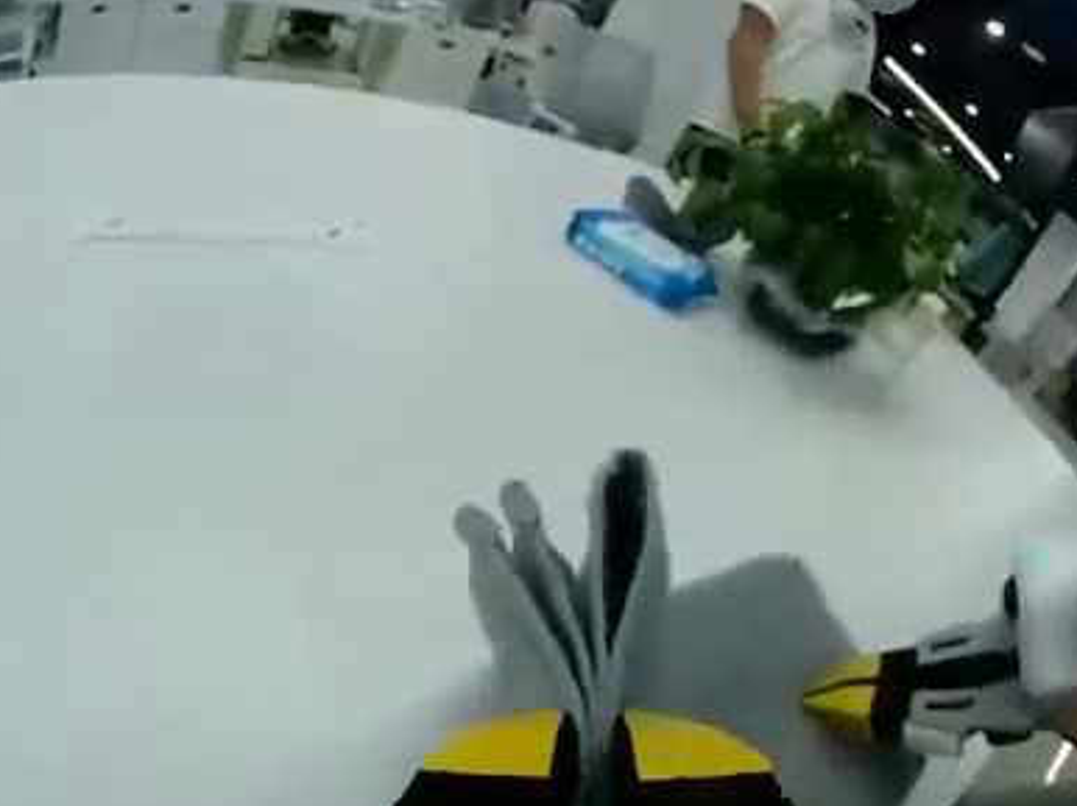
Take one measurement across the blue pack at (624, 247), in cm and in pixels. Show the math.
Actual size ≈ 18.2 cm
Edges: (573, 215), (708, 299)
Apparent size = √((708 - 573)² + (299 - 215)²) = 159 px
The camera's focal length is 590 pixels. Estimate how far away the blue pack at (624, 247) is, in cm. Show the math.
Distance from the camera = focal length · actual size / apparent size = 590 · 18.2 / 159 = 67.5 cm
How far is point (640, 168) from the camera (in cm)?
112.7
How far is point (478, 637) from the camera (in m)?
0.26
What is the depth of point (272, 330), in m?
0.35
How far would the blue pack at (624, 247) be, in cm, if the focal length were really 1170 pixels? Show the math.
Distance from the camera = focal length · actual size / apparent size = 1170 · 18.2 / 159 = 133.9 cm
